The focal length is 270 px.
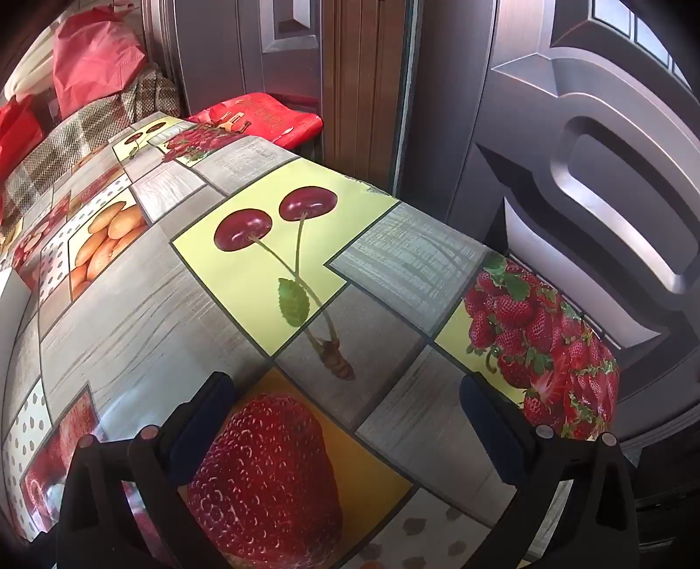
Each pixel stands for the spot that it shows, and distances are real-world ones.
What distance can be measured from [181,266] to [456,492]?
191 millimetres

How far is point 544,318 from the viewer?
0.121 m

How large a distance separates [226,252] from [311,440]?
117mm

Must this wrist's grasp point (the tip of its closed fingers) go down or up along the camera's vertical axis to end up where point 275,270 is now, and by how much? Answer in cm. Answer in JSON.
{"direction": "up", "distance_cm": 5.1}

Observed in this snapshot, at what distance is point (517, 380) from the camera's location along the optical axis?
10.5 cm

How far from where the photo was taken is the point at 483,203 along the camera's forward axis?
1.170ft

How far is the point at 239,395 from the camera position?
10.7cm

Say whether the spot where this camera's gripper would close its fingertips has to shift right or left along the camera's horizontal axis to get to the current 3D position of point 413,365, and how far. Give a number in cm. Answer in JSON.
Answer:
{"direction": "right", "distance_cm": 2.8}

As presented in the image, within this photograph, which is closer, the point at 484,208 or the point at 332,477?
the point at 332,477

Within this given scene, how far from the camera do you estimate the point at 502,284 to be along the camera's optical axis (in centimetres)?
13.4

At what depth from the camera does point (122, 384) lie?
104 mm

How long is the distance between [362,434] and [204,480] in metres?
0.072

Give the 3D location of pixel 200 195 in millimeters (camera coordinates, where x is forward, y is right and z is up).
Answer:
(185, -119, 82)

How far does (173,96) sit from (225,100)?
0.517 ft

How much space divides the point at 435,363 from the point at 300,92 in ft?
2.005

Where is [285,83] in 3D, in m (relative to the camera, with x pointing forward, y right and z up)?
(0.470, -0.142, 0.495)

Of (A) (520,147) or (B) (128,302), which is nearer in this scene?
(B) (128,302)

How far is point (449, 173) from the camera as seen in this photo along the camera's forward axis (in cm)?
36.0

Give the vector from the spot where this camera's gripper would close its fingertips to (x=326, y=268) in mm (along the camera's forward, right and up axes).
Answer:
(13, -12, 52)

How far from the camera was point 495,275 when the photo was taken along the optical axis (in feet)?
0.449

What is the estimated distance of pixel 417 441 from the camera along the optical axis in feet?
0.314

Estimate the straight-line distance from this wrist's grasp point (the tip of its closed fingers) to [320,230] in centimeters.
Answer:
8.3

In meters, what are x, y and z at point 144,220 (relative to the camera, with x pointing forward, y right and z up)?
(0.174, -0.171, 0.065)

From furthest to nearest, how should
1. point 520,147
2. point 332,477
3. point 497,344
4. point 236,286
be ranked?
point 520,147 > point 236,286 > point 497,344 > point 332,477

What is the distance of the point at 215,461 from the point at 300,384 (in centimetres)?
5.3

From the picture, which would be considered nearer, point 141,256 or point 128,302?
point 128,302

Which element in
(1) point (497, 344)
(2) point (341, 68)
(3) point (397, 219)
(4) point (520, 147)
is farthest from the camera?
(4) point (520, 147)
